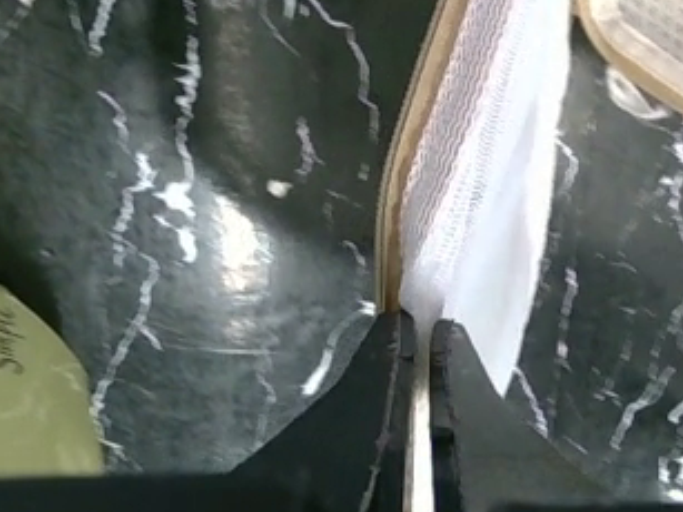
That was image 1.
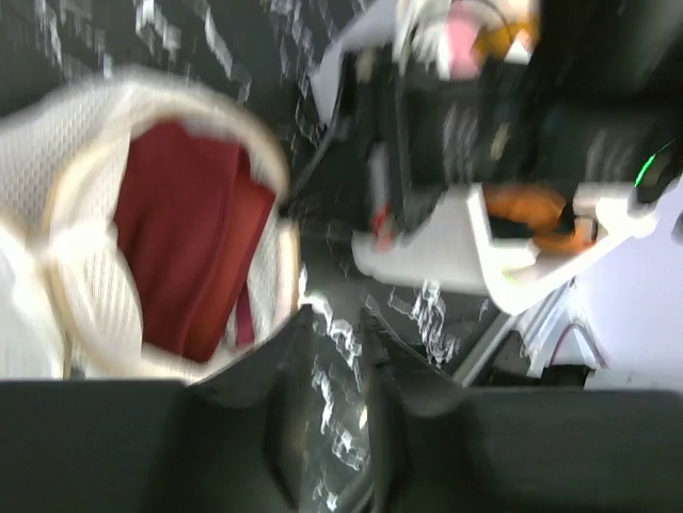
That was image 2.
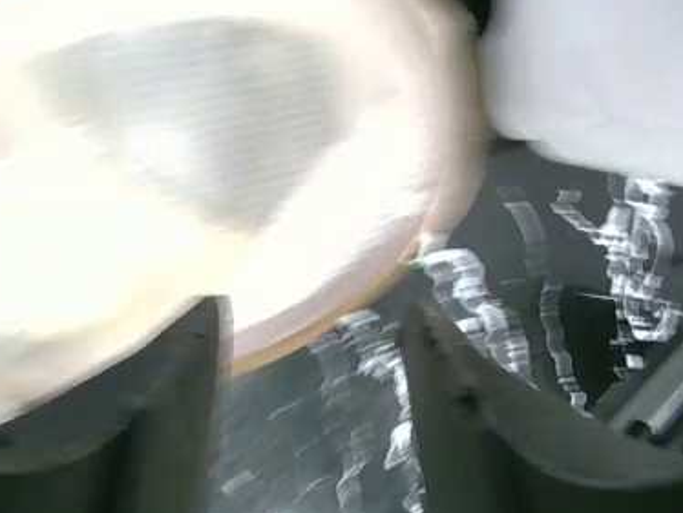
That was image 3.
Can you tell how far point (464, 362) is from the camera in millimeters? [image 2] 538 millimetres
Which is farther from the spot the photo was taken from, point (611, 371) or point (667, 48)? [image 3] point (611, 371)
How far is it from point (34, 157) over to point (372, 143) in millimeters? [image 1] 100 millimetres
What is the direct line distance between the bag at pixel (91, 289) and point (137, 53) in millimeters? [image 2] 210 millimetres
